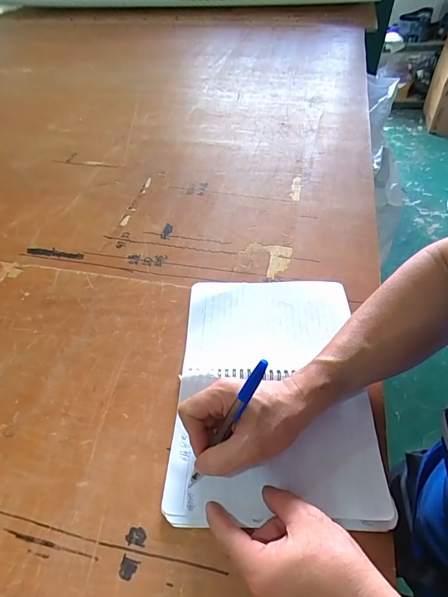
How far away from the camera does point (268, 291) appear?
485 millimetres

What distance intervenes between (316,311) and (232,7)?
135.9 centimetres

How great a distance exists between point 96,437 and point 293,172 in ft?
1.84

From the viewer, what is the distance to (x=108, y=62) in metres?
1.11

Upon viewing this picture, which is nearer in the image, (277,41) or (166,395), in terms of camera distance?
(166,395)

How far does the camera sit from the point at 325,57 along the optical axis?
3.528 feet

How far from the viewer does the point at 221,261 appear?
52.8cm

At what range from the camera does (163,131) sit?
2.537 feet

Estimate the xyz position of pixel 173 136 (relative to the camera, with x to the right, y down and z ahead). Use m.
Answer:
(-0.110, -0.349, 0.758)

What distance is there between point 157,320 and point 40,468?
204 millimetres

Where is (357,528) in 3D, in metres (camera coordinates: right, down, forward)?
(0.117, 0.201, 0.307)

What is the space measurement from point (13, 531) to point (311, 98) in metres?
1.00

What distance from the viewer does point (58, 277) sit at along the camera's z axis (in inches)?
20.54

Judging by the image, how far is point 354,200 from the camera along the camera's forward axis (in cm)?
61.9

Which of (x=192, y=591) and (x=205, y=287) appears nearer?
(x=192, y=591)

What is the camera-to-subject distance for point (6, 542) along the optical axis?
0.32m

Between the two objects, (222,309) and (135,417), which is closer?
(135,417)

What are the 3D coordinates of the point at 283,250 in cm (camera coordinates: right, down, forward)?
(9.1, -7.4, 53.9)

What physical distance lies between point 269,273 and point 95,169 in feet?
1.41

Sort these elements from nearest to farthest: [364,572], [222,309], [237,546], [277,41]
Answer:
[364,572] < [237,546] < [222,309] < [277,41]

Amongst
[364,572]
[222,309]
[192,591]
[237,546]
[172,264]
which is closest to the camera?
[364,572]

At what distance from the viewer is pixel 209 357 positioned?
1.357ft

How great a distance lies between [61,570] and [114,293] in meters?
0.31
